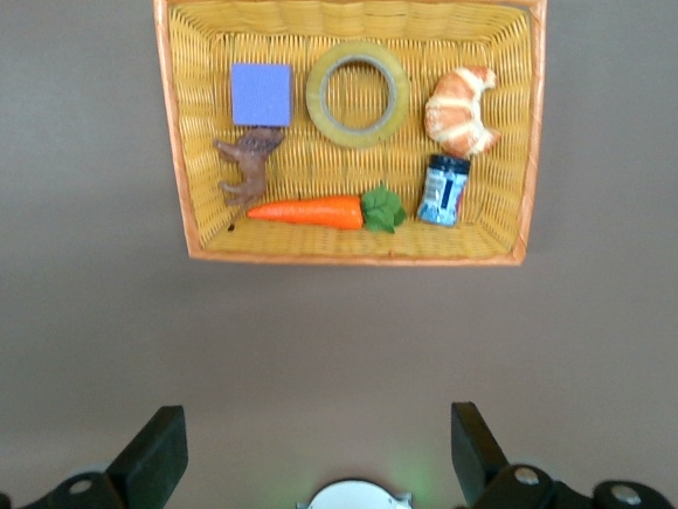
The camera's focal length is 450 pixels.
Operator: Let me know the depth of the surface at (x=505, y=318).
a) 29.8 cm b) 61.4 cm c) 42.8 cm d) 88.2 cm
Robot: b) 61.4 cm
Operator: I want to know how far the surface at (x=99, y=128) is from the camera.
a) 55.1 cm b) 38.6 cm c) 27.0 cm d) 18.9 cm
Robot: a) 55.1 cm
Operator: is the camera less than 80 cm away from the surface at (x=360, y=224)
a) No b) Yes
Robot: b) Yes
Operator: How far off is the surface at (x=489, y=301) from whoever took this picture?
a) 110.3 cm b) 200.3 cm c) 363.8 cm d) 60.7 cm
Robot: d) 60.7 cm
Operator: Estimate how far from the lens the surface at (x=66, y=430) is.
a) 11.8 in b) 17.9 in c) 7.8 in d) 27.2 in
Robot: d) 27.2 in
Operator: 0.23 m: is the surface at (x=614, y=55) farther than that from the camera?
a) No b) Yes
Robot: b) Yes
